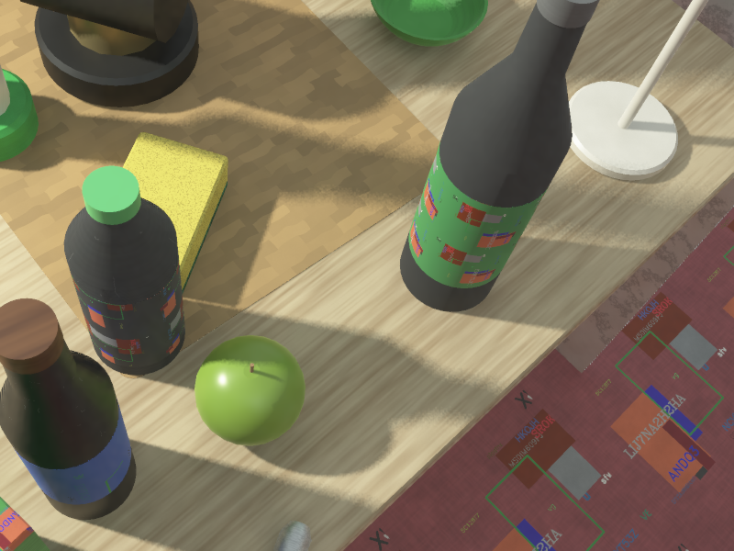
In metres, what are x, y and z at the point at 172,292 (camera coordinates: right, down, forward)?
(-0.122, 0.011, 0.570)

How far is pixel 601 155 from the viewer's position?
77.5 cm

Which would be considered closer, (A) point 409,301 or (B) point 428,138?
(A) point 409,301

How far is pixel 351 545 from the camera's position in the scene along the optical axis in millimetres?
1312

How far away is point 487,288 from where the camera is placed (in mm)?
684

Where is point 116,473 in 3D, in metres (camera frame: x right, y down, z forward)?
(-0.151, 0.119, 0.546)

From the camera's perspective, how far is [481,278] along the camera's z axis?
2.150 feet

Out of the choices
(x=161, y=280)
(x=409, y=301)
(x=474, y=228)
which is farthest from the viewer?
(x=409, y=301)

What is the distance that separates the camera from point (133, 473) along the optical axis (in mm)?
593

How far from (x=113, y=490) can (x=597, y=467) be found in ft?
3.33

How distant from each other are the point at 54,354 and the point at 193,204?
0.28 m

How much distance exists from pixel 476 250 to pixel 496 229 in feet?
0.10

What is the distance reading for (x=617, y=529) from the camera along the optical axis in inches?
54.24

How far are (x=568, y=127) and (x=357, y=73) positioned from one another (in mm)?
302

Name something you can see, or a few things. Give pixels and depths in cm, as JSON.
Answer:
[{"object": "bottle", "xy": [494, 163], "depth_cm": 53.4}]

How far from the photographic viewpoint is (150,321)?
1.883 feet

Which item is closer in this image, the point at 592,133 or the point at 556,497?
the point at 592,133

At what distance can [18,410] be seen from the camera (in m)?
0.45
